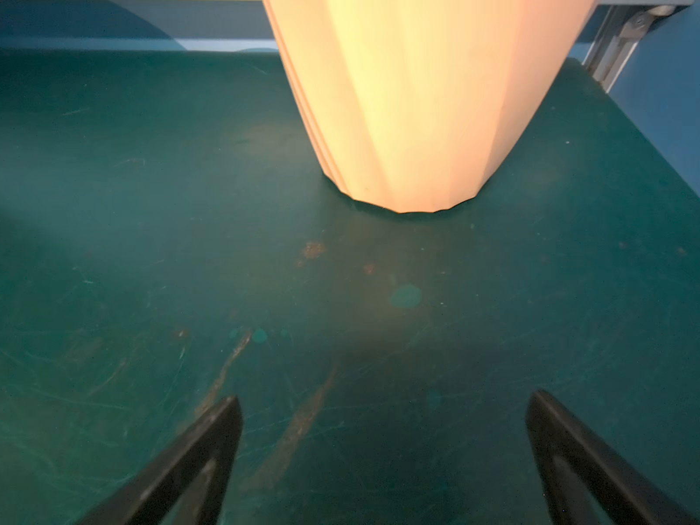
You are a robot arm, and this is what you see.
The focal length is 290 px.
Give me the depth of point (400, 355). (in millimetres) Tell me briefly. The depth is 160 millimetres.
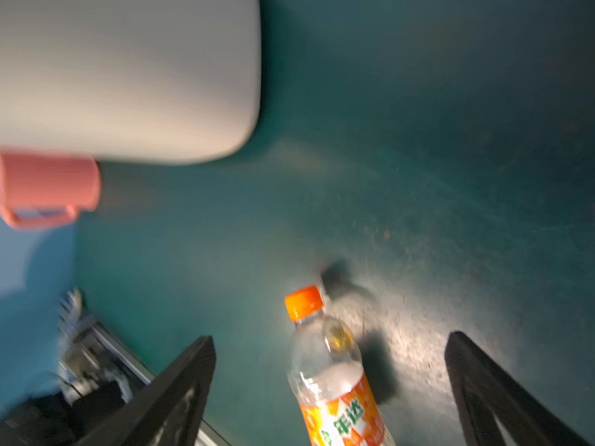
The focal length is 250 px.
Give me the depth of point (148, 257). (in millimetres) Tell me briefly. The depth is 433 millimetres.
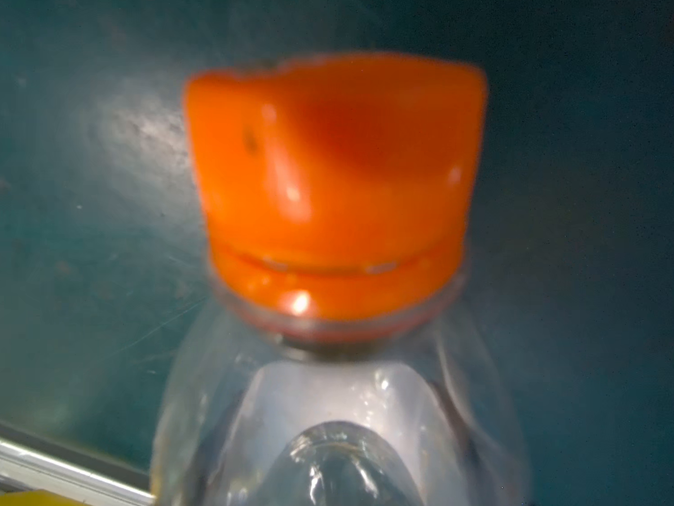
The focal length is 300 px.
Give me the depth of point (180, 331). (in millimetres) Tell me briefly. The depth is 123 millimetres.
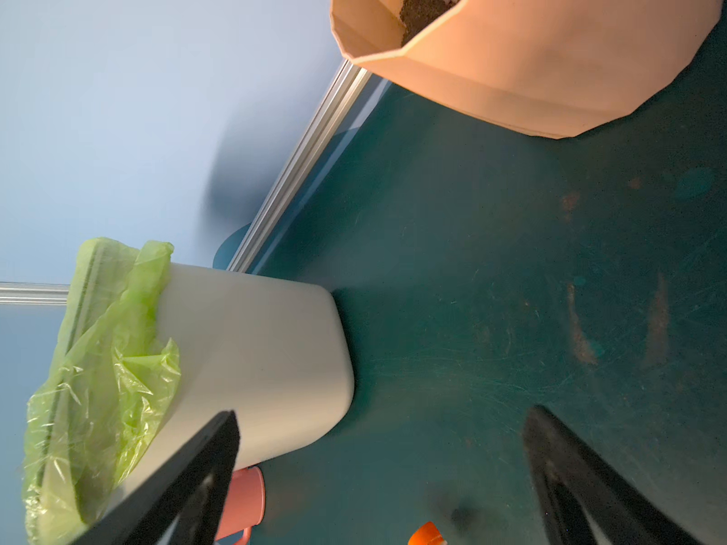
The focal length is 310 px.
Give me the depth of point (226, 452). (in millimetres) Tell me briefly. The depth is 96 millimetres.
